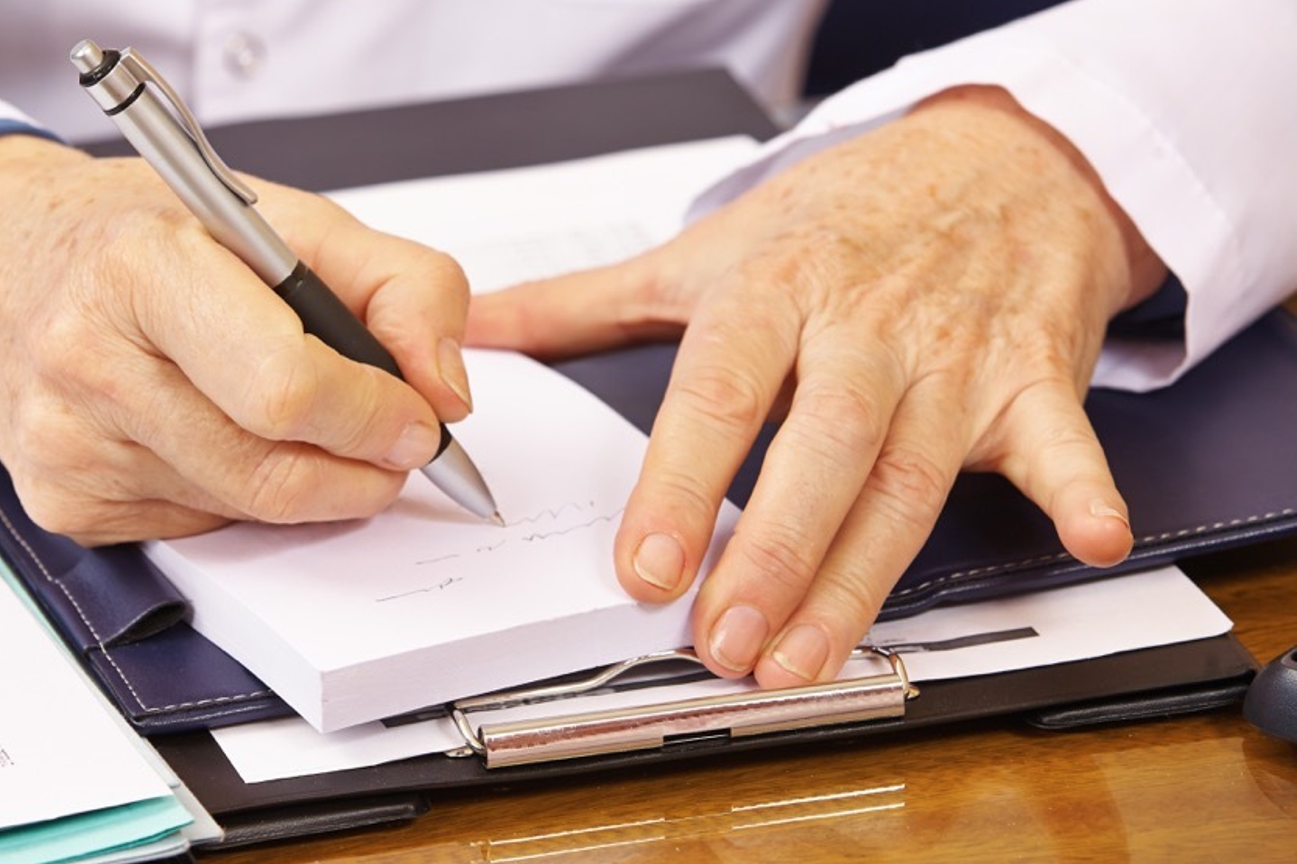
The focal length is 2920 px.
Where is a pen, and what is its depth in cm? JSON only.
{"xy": [248, 229], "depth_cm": 59.3}
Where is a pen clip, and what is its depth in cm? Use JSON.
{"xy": [186, 122], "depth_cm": 58.4}
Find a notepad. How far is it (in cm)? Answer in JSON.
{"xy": [446, 567], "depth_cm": 60.5}
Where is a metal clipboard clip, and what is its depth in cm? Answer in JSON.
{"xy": [670, 713], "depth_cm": 58.2}
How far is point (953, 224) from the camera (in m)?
0.699
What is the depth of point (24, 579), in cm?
63.4
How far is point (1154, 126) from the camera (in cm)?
72.7
